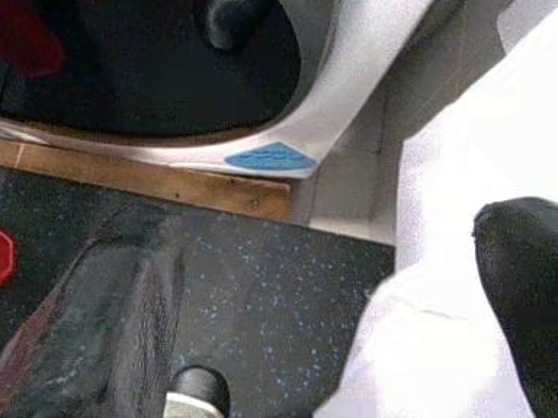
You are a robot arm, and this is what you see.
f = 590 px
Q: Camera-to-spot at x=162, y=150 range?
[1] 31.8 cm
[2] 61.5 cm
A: 2
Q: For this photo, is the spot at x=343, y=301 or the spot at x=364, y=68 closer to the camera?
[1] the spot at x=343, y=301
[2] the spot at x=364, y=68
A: 2
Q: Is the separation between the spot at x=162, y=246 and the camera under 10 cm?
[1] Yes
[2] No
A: 1
